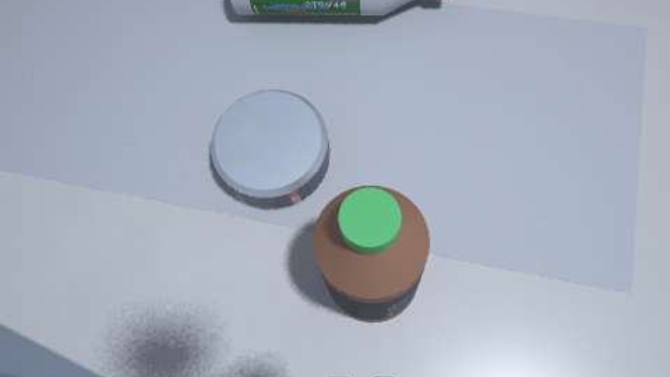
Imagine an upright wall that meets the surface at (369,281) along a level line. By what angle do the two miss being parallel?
About 34 degrees

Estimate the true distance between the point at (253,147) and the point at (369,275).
About 6.1 inches

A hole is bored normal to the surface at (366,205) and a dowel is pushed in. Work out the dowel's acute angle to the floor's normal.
About 0 degrees

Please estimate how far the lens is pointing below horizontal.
About 70 degrees

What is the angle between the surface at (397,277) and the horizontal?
About 56 degrees

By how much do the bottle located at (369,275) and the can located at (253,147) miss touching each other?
About 1.7 inches

